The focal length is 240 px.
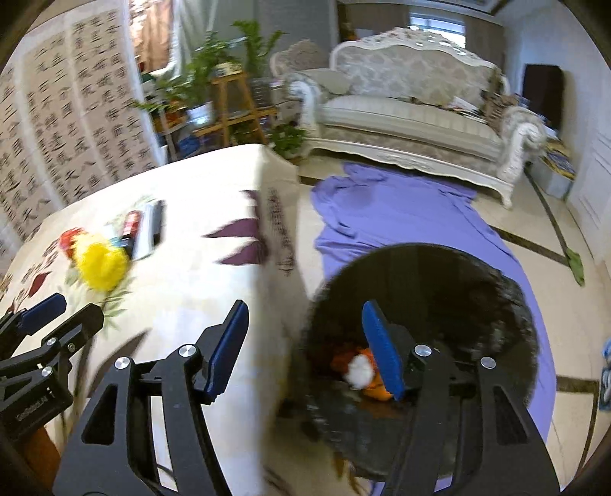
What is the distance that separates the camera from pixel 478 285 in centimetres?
24.2

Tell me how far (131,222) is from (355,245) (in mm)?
928

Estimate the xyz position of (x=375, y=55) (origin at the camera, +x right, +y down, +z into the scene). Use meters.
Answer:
(0.602, -1.663, 1.476)

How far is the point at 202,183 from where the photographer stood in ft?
0.98

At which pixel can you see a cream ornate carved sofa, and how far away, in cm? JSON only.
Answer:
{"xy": [412, 103], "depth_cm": 126.6}

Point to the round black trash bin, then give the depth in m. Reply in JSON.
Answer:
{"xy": [458, 282], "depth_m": 0.265}

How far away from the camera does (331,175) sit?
1.53 m

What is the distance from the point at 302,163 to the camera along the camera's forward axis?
169.9 centimetres

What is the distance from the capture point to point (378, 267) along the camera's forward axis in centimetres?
27.9

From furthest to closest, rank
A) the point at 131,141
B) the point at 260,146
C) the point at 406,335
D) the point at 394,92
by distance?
1. the point at 394,92
2. the point at 131,141
3. the point at 260,146
4. the point at 406,335

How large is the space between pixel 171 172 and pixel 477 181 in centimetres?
162.5

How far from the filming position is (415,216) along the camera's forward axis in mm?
1150

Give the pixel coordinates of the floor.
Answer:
[523,221]

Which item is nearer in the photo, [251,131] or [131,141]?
[131,141]

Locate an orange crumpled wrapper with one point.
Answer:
(343, 360)

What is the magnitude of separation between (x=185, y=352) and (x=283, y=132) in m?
1.67

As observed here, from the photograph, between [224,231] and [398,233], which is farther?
[398,233]

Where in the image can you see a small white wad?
(360,372)

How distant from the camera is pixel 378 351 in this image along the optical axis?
0.09 meters

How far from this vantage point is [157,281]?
0.18 metres

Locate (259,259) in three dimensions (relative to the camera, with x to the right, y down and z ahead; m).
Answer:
(-0.041, 0.011, 0.200)

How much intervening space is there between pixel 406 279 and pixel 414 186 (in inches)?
49.65
